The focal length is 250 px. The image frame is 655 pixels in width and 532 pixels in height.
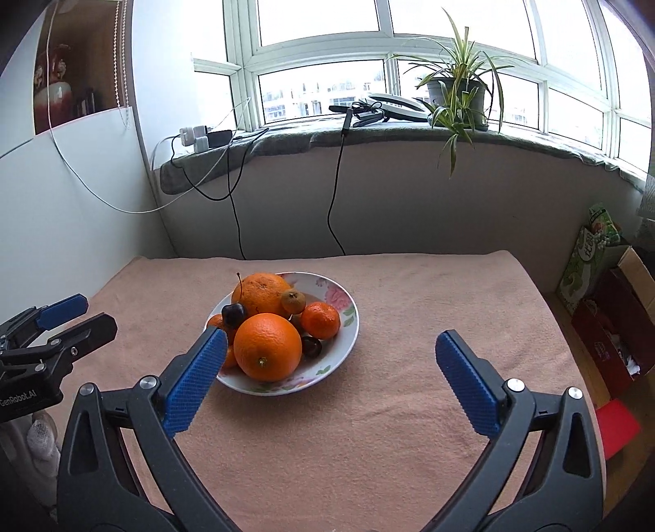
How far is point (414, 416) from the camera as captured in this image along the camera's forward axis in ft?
0.60

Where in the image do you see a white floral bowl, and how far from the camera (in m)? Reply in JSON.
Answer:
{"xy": [346, 327], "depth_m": 0.257}

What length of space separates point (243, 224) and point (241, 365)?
417 mm

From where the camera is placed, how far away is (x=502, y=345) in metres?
0.23

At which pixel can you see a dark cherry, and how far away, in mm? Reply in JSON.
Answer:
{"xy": [233, 314], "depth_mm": 231}

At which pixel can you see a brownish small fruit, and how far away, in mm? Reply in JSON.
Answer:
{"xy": [293, 300], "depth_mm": 253}

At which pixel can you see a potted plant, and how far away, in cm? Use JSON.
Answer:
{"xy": [455, 98], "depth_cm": 31.8}

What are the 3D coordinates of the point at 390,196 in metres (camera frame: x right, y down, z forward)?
(0.121, -0.125, 0.484)

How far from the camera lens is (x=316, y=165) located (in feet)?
1.55

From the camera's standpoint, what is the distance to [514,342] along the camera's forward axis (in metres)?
0.22

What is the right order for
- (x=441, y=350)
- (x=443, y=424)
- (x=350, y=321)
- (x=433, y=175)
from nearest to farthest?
(x=441, y=350)
(x=443, y=424)
(x=350, y=321)
(x=433, y=175)

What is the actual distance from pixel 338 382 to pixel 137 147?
2.325 feet

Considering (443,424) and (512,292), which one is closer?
(443,424)

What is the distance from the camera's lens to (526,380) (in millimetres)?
179

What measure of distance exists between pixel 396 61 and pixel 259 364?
1291 millimetres

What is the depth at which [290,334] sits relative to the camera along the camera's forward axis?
21.3cm

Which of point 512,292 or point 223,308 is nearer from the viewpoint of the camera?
point 223,308

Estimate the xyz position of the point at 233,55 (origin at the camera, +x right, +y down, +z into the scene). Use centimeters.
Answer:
(-47.6, -100.9, 87.8)

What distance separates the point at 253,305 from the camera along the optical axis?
256 millimetres

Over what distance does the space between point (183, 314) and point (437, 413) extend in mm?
357

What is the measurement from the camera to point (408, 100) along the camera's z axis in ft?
2.46
